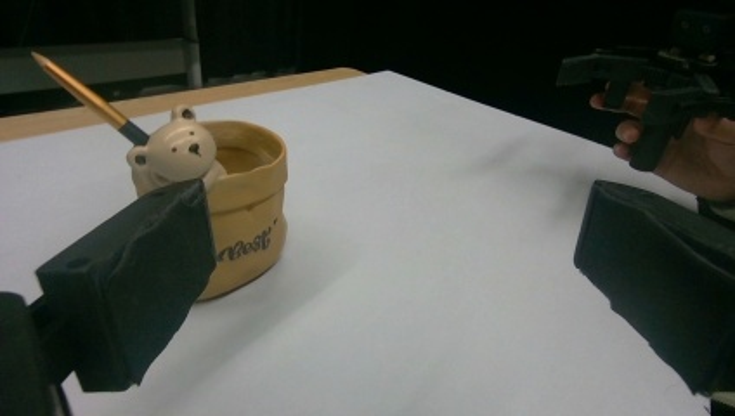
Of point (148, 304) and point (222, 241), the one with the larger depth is point (222, 241).
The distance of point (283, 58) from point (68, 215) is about 252.1 centimeters.
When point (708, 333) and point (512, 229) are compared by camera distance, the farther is point (512, 229).
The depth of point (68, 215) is 24.8 centimeters.
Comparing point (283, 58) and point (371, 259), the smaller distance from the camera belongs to point (371, 259).
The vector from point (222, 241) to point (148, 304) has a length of 13.2 centimeters.
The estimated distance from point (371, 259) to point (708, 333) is 20.9 centimeters.
